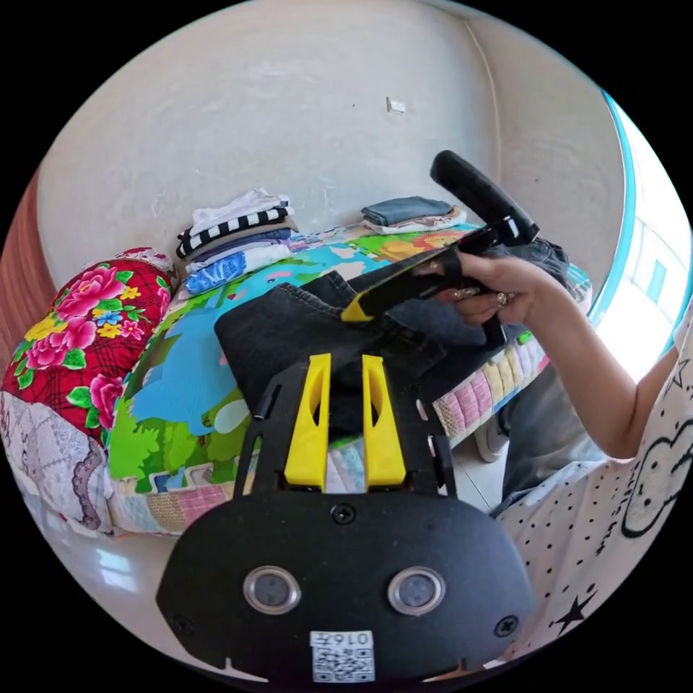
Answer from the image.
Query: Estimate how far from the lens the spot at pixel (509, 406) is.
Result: 57.7 centimetres.
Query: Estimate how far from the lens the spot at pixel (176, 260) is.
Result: 85.1 centimetres.
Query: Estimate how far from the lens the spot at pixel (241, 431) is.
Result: 27.8 centimetres.
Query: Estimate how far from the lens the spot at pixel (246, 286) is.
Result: 68.5 centimetres.
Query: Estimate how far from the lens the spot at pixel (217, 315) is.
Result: 55.3 centimetres.
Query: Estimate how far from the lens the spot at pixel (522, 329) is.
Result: 29.4 centimetres.
